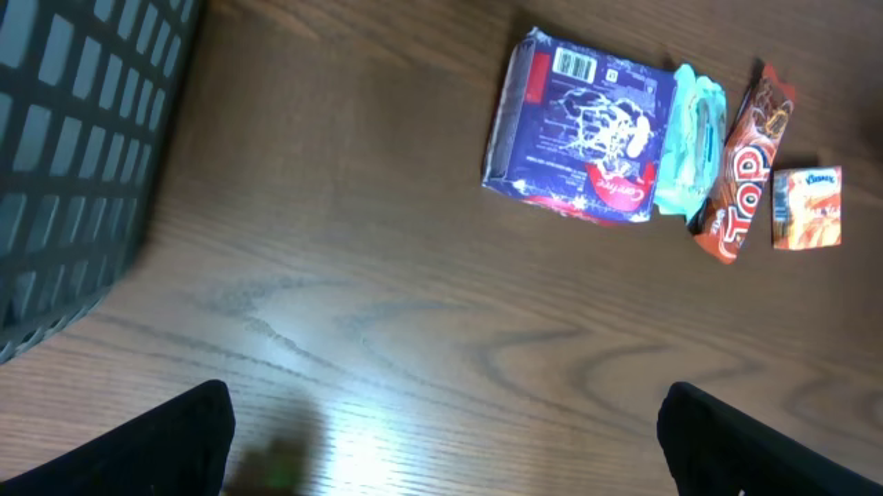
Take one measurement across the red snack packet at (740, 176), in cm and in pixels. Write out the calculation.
Physical size ≈ 18.0 cm
Edge pixels: (710, 252), (780, 81)
Size in pixels = √((780 - 710)² + (252 - 81)²) = 185 px
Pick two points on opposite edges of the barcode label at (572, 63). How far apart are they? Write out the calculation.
Physical size ≈ 3.1 cm
Edge pixels: (555, 59), (595, 70)
Size in pixels = √((595 - 555)² + (70 - 59)²) = 41 px
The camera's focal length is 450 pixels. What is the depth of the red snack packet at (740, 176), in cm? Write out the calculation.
Depth = focal length · physical size / size in pixels = 450 · 18.0 / 185 = 43.8 cm
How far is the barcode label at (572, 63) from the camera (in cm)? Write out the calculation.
Depth = focal length · physical size / size in pixels = 450 · 3.1 / 41 = 34.0 cm
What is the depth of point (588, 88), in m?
0.33
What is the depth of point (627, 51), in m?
0.40
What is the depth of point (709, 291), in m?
0.43
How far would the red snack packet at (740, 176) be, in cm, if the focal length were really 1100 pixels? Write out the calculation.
Depth = focal length · physical size / size in pixels = 1100 · 18.0 / 185 = 107.0 cm
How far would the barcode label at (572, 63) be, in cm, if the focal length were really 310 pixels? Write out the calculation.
Depth = focal length · physical size / size in pixels = 310 · 3.1 / 41 = 23.4 cm
